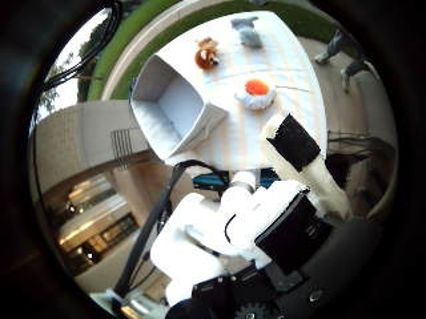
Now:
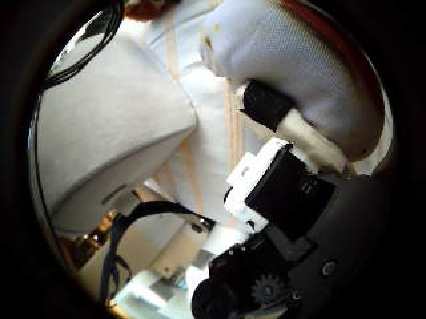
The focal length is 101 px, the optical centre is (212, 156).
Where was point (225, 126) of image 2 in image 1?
[237, 112]
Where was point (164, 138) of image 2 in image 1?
[224, 111]
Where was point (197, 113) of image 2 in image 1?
[228, 109]
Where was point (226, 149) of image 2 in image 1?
[238, 118]
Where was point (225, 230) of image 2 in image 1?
[241, 172]
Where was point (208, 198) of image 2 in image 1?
[231, 146]
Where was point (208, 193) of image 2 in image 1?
[231, 142]
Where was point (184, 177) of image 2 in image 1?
[219, 138]
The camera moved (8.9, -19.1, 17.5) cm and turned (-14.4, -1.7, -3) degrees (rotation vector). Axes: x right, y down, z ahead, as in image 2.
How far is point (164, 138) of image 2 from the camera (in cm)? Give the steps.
Same point in image 1: (224, 111)
Lens distortion: small
With the camera's turn undone = (224, 111) rotated by (14.4, 1.7, 3) degrees = (233, 77)
Parallax in x = 233 - 164 = 69 px
Pixels from centre = 233 - 212 = 21 px
Depth = (focal length × move right - pixels from centre × move ahead) / parallax = (101 × 8.9 - 21 × 17.5) / 69 = (898.9 - 367.5) / 69 = 531.4 / 69 = 7.7 cm
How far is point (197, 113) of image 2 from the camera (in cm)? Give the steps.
Same point in image 1: (228, 109)
Lens distortion: small
With the camera's turn undone = (228, 109) rotated by (14.4, 1.7, 3) degrees = (238, 74)
Parallax in x = 238 - 197 = 41 px
Pixels from centre = 238 - 212 = 26 px
Depth = (focal length × move right - pixels from centre × move ahead) / parallax = (101 × 8.9 - 26 × 17.5) / 41 = (898.9 - 455) / 41 = 443.9 / 41 = 10.8 cm
